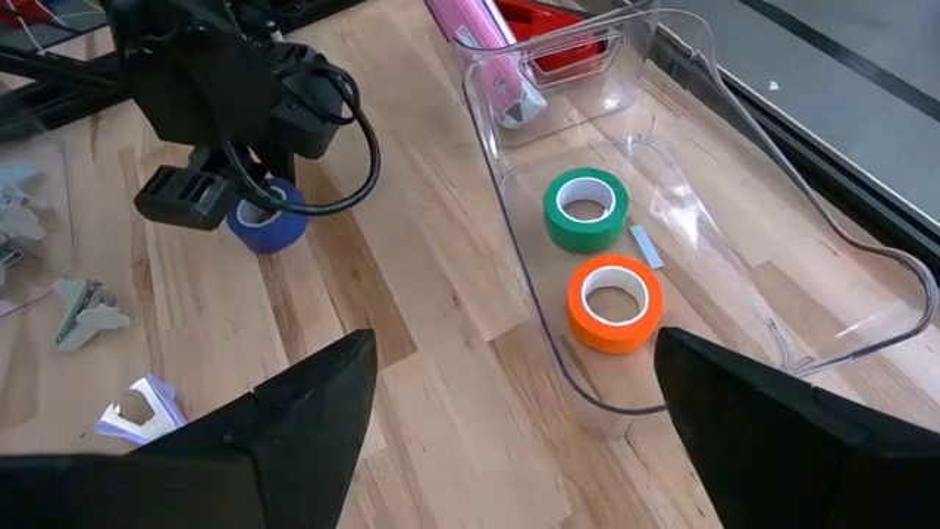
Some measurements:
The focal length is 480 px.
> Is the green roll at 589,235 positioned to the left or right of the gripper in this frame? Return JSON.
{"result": "right"}
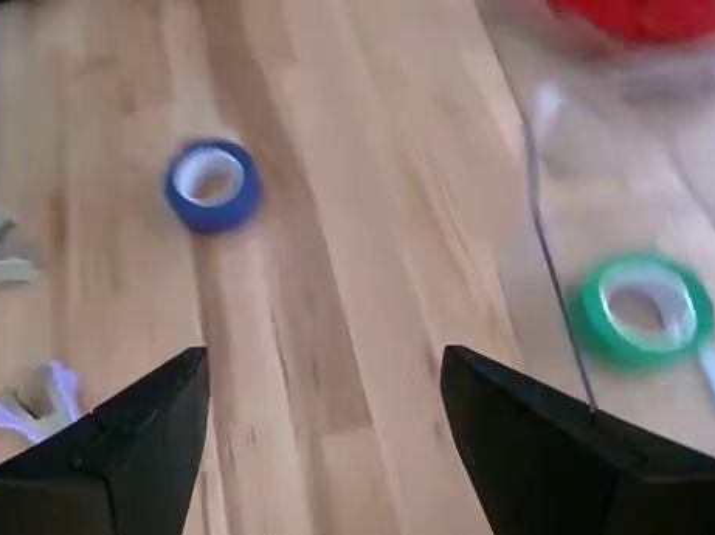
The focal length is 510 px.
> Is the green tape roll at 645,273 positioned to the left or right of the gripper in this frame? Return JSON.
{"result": "right"}
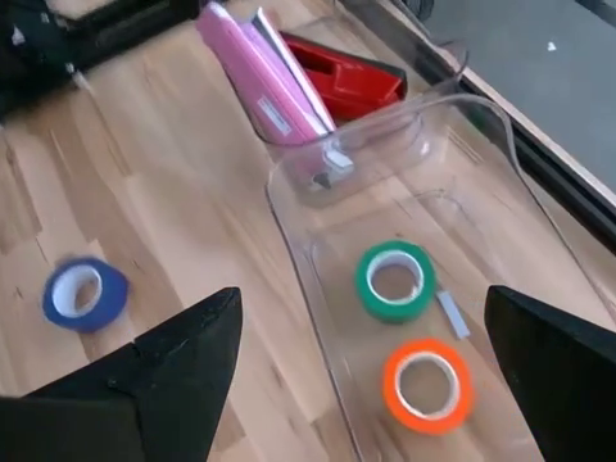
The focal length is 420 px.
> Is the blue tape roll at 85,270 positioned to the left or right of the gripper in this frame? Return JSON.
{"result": "left"}
